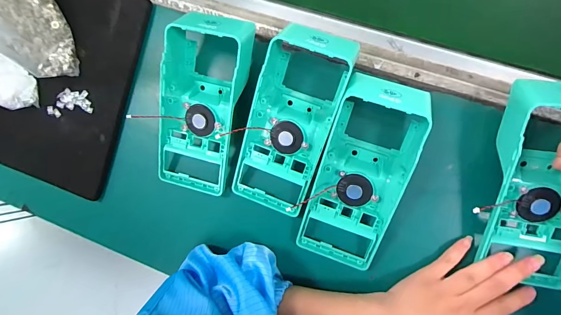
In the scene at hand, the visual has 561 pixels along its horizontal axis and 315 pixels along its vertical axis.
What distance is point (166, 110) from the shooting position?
13.36 inches

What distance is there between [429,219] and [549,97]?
14.9 cm

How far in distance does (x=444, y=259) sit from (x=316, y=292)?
0.132 meters

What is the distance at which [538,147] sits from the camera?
307mm

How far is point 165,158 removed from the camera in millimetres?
362

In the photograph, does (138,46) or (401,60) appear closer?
(401,60)

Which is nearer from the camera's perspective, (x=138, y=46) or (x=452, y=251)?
(x=452, y=251)

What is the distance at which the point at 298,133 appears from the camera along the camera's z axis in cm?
32.0

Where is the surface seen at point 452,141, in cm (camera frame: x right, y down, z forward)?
(17.5, -1.6, 31.6)

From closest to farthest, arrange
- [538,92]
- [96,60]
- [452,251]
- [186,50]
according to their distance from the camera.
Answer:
1. [538,92]
2. [452,251]
3. [186,50]
4. [96,60]

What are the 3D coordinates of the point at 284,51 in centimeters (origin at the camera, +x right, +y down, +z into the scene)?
(0.4, -11.1, 32.6)

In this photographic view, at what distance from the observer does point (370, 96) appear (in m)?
0.280

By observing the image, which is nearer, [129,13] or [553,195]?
[553,195]

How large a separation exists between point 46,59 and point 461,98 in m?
0.460

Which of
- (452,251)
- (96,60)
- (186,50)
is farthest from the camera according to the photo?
(96,60)

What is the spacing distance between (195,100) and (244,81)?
6.0 centimetres

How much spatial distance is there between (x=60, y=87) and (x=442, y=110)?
1.447ft

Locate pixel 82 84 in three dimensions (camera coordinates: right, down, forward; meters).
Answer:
(-0.244, -0.091, 0.385)

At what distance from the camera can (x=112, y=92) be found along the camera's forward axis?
37.6 cm

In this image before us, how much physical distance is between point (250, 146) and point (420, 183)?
0.184 m

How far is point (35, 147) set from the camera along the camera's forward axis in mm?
447

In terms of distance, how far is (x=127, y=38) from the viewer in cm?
37.0

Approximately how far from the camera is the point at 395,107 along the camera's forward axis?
0.273m
